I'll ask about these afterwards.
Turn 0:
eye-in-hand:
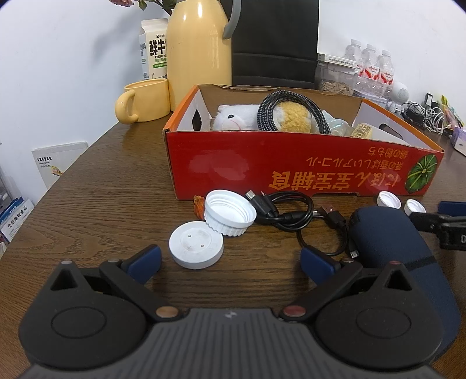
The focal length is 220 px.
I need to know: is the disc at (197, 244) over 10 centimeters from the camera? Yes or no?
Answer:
yes
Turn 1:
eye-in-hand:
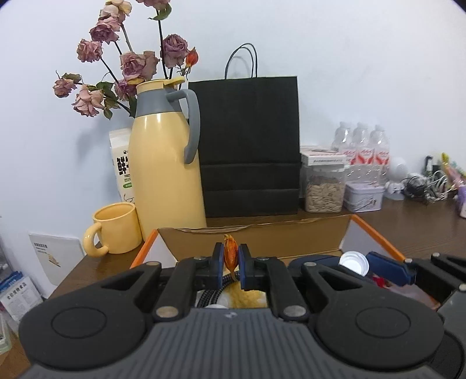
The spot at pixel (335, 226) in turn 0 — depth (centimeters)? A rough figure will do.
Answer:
~17 centimeters
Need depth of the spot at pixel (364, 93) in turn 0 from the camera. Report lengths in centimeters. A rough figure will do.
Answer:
~49 centimeters
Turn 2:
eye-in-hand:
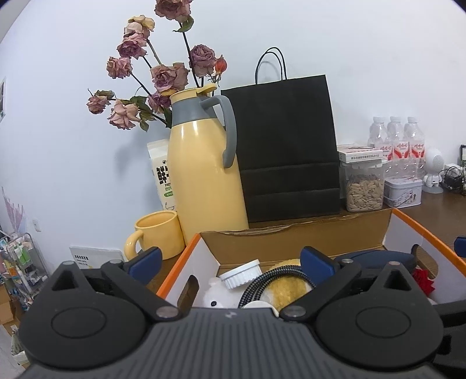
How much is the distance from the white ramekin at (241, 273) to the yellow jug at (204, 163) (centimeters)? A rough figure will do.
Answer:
~23 centimeters
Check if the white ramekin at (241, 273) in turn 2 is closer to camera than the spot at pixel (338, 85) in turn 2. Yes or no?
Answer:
yes
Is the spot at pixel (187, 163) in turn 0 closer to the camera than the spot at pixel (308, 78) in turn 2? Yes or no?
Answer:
yes
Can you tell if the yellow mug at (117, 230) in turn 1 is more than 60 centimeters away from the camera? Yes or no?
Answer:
no
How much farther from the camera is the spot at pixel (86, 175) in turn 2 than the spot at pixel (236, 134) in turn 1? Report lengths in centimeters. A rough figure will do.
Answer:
28 centimeters
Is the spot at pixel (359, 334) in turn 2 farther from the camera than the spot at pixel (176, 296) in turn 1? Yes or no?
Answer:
no
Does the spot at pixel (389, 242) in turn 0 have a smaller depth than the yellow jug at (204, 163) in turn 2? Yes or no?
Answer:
yes
